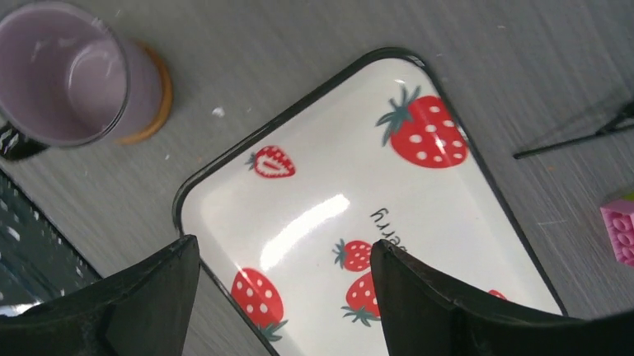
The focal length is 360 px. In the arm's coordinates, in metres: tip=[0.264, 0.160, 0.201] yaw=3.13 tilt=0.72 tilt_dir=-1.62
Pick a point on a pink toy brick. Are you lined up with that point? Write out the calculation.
Pink toy brick: pixel (626, 231)
Where the gripper would land if lowered straight down: (280, 191)
Gap right in the image: about 0.325 m
Gap up in the image: about -0.037 m
Image right, in the arm's axes = (cos(yaw), sin(yaw)) = (cos(3.13), sin(3.13)) = (-1.000, 0.012)
Image up, in the arm's axes = (-sin(yaw), cos(yaw)) = (-0.012, -1.000)
Move = gap right * image right + gap up * image up = 0.325 * (-1.000, 0.012) + (-0.037) * (-0.012, -1.000) = (-0.325, 0.041) m
New position = tip + move = (0.264, 0.160) + (-0.325, 0.041) = (-0.061, 0.201) m
Distance to move = sqrt((-0.325)^2 + 0.041^2) = 0.328 m
Lined up (within 0.02 m)? 0.328 >= 0.02, so no
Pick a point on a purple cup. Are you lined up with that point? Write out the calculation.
Purple cup: pixel (63, 73)
Where the gripper would land if lowered straight down: (280, 191)
Gap right in the image: about -0.174 m
Gap up in the image: about 0.100 m
Image right, in the arm's axes = (cos(yaw), sin(yaw)) = (cos(3.13), sin(3.13)) = (-1.000, 0.012)
Image up, in the arm's axes = (-sin(yaw), cos(yaw)) = (-0.012, -1.000)
Move = gap right * image right + gap up * image up = -0.174 * (-1.000, 0.012) + 0.100 * (-0.012, -1.000) = (0.173, -0.102) m
New position = tip + move = (0.264, 0.160) + (0.173, -0.102) = (0.437, 0.058) m
Distance to move = sqrt(0.173^2 + (-0.102)^2) = 0.201 m
Lined up (within 0.02 m)? 0.201 >= 0.02, so no
